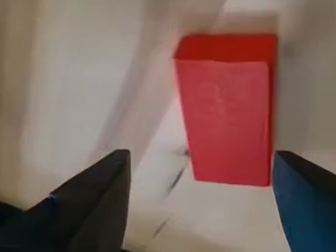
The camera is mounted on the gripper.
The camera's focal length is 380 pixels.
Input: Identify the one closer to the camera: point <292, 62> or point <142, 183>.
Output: point <292, 62>
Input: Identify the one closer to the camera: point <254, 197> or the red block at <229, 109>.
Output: the red block at <229, 109>
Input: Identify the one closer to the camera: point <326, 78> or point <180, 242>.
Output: point <326, 78>
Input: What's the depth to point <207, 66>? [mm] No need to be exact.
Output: 115 millimeters
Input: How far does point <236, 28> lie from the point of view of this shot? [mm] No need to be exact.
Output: 120 millimeters
